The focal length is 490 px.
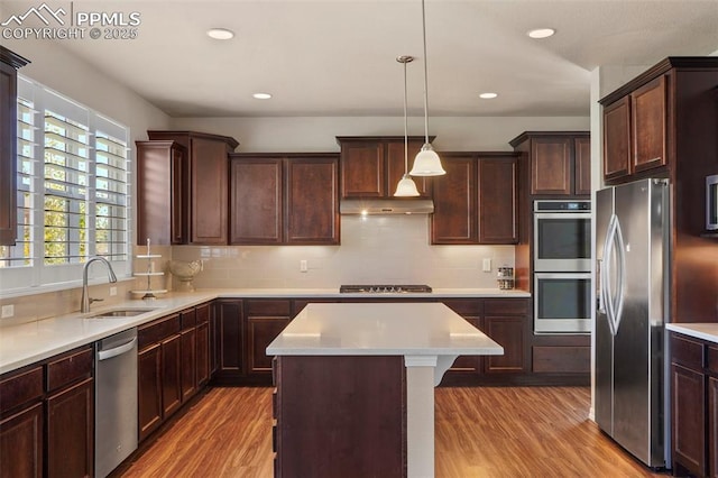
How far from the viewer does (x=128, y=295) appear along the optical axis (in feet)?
13.8

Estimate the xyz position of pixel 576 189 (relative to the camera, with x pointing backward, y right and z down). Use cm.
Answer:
(-464, 208, -48)

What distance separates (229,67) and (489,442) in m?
3.36

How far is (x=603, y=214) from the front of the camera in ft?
11.4

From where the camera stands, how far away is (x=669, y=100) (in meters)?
2.91

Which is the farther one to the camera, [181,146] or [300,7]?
[181,146]

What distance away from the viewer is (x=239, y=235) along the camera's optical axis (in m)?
4.96

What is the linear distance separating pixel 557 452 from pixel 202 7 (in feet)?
11.6

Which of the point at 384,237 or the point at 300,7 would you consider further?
the point at 384,237

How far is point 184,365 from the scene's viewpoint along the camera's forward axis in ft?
12.6

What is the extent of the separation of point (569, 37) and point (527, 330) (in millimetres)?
2669

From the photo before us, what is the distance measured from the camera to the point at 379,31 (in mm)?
3111

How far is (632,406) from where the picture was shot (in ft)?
10.1

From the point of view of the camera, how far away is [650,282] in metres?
2.92

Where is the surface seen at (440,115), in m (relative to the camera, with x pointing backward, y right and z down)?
(-5.24, 0.88, -1.34)

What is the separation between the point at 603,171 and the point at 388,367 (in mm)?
2513

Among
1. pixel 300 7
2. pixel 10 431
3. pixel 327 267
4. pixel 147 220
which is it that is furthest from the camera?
pixel 327 267

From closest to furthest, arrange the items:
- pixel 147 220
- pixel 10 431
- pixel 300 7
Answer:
pixel 10 431
pixel 300 7
pixel 147 220

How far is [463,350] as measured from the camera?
7.03ft

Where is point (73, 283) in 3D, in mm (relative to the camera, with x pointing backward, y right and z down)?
(-3359, -1976, 307)

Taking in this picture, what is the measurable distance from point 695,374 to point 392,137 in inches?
126

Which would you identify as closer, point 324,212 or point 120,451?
point 120,451

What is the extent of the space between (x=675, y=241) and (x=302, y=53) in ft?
8.91
